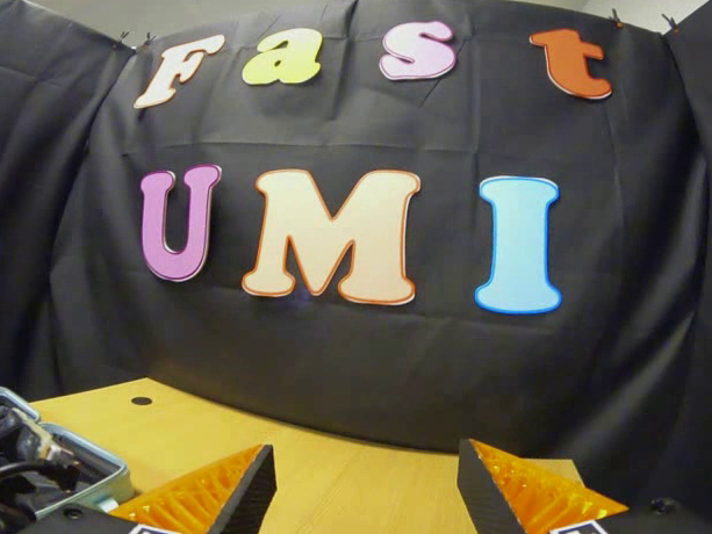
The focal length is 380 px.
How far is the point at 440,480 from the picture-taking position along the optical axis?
575 mm

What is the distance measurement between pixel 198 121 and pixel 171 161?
14.6 cm

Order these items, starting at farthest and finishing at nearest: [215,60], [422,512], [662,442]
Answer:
[215,60]
[662,442]
[422,512]

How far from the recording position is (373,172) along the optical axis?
78.8 centimetres

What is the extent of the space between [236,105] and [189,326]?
66.0cm

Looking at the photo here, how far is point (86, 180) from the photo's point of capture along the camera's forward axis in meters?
0.942

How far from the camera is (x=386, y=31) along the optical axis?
835 millimetres

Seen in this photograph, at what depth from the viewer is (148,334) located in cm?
86.5

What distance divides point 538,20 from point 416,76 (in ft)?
1.486

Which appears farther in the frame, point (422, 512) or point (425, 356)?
point (425, 356)

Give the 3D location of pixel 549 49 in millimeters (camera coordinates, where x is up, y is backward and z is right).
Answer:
(661, -724, 499)

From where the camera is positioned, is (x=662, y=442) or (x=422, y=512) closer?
(x=422, y=512)

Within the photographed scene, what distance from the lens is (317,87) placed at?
844 mm

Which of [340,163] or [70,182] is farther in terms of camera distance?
[70,182]

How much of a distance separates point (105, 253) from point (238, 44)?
82.0 centimetres

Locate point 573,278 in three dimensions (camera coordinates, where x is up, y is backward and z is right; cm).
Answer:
(-2.1, -67.2, 44.5)

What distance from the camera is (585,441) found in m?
0.657

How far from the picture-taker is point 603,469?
629 millimetres

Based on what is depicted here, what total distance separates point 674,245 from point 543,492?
84.5 centimetres

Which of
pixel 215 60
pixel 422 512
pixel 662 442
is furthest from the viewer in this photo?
pixel 215 60

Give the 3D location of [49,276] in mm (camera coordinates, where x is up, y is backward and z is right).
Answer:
(-21, -943, -1037)

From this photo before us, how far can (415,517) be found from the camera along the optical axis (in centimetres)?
45.6

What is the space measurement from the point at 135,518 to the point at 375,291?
0.700 metres
